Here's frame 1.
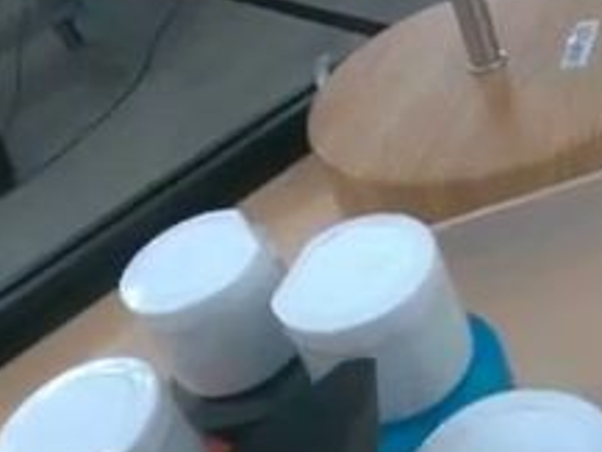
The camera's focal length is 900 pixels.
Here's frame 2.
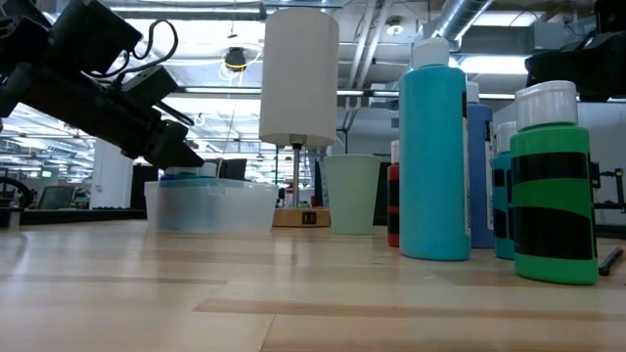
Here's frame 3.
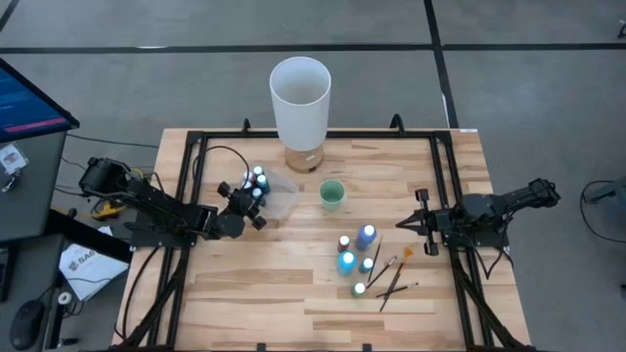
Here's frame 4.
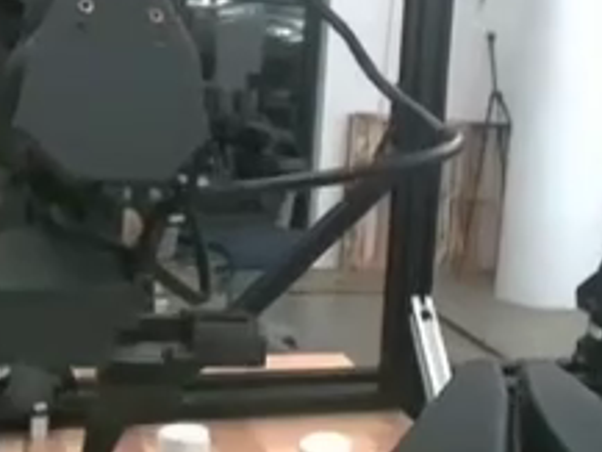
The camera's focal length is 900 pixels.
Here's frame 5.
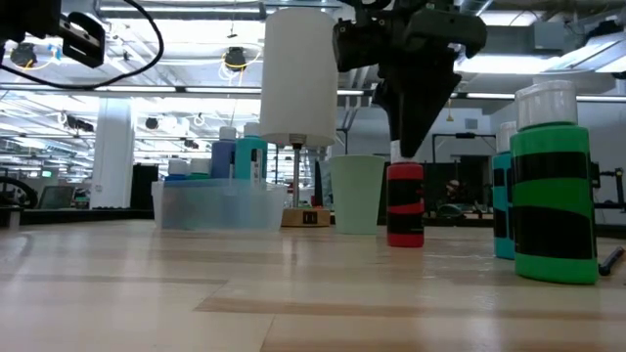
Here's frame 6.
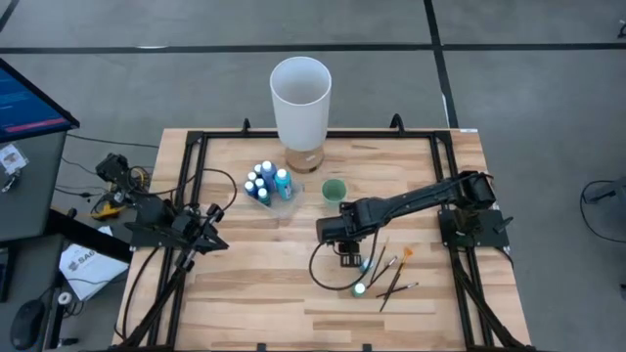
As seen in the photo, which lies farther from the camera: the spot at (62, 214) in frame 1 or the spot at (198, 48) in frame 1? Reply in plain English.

The spot at (198, 48) in frame 1 is deeper.

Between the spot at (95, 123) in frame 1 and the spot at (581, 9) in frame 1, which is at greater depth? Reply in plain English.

I think the spot at (95, 123) in frame 1.

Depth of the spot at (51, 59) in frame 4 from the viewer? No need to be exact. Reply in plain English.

Maybe 1 foot.

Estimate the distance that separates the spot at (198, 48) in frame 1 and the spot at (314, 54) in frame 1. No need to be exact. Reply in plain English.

About 2 feet, straight-line.

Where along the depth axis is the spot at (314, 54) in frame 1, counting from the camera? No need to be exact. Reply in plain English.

About 9 feet.

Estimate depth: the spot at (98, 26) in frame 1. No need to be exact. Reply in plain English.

Approximately 12 feet.

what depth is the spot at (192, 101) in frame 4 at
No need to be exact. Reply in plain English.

The spot at (192, 101) in frame 4 sits about 1 foot away.

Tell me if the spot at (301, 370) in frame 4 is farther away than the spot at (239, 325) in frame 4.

yes

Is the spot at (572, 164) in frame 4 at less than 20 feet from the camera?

yes

